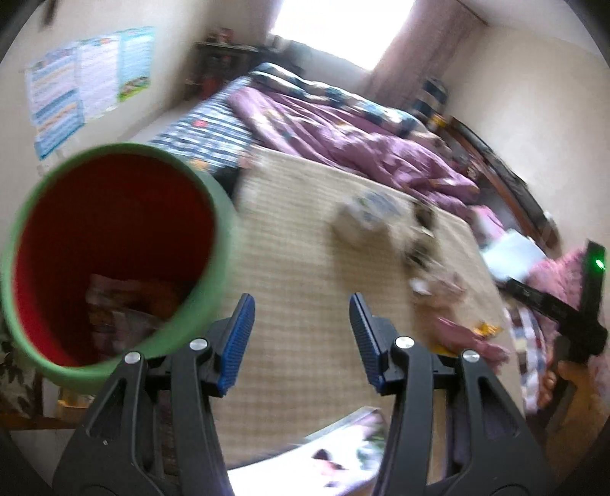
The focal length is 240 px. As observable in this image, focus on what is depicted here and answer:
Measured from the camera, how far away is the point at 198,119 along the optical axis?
0.987 metres

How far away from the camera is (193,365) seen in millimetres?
62

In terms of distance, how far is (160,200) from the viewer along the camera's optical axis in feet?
0.769

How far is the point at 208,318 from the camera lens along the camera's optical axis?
0.128 meters

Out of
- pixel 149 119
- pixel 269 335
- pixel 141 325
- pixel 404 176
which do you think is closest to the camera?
pixel 269 335

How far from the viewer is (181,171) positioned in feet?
0.696

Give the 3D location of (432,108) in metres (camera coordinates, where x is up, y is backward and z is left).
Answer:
(1.556, -2.170, -1.534)

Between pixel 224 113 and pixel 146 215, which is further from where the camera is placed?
pixel 224 113

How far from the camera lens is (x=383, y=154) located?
1.138m

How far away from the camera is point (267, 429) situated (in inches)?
5.45

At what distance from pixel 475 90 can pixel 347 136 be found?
6.371 feet

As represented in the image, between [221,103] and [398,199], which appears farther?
[221,103]

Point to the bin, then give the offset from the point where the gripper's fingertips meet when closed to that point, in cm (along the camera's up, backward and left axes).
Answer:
(219,244), offset (3.1, -3.5, 6.2)

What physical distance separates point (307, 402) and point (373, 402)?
68 mm

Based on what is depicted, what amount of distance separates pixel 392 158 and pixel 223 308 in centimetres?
121.4

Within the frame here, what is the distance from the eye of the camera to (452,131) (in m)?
1.887

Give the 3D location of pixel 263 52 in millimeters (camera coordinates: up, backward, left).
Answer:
(1966, -1867, 424)

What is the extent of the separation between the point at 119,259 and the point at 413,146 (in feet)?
4.843
